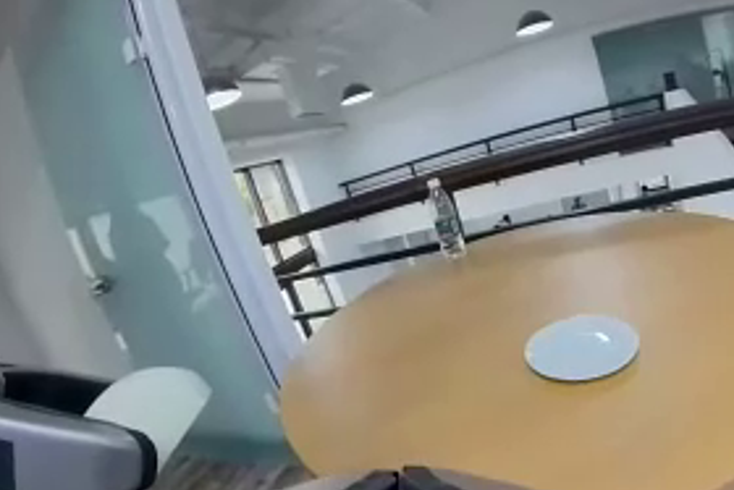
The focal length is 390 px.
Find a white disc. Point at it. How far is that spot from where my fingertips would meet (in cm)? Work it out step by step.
Where the fingertips would meet: pixel (384, 456), depth ≈ 10.7 cm
White disc: pixel (580, 352), depth ≈ 50.3 cm
Forward = object depth − fingertip depth = 50.3 − 10.7 = 39.6 cm
Right of the fingertips ≈ 23.7 cm
Down from the fingertips ≈ 5.7 cm
Straight-line distance = √(forward² + right² + down²) = √(39.6² + 23.7² + 5.7²) = 46.5 cm
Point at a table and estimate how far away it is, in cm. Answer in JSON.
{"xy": [619, 425], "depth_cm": 36.9}
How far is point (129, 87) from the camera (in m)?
1.164
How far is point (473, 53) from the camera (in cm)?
610.0
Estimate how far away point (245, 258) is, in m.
1.374
